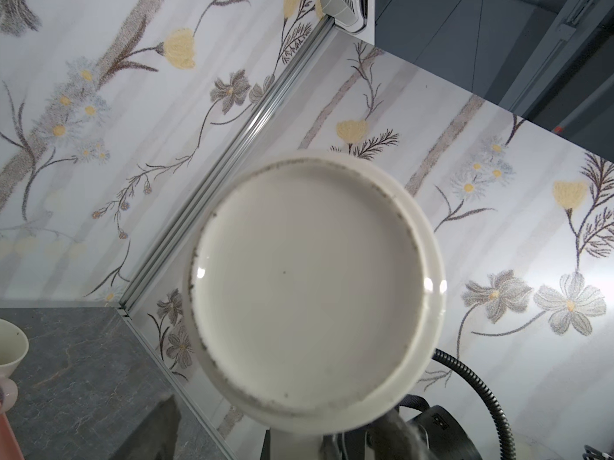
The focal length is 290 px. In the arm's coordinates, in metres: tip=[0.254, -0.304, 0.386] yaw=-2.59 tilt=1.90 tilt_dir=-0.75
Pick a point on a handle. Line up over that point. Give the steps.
Handle: at (3, 384)
Going straight down, the gripper lands: below the image
Error right in the image ≈ -0.178 m
Error up in the image ≈ 0.243 m
Image right, in the arm's axes = (cos(yaw), sin(yaw)) = (cos(-2.59), sin(-2.59)) = (-0.852, -0.524)
Image up, in the arm's axes = (-sin(yaw), cos(yaw)) = (0.524, -0.852)
Move = error right * image right + error up * image up = -0.178 * (-0.852, -0.524) + 0.243 * (0.524, -0.852) = (0.279, -0.114) m
Goal = tip + move = (0.254, -0.304) + (0.279, -0.114) = (0.533, -0.418) m
Distance to move = sqrt(0.279^2 + (-0.114)^2) = 0.301 m
Lined up before the move (within 0.02 m)? 0.301 >= 0.02, so no
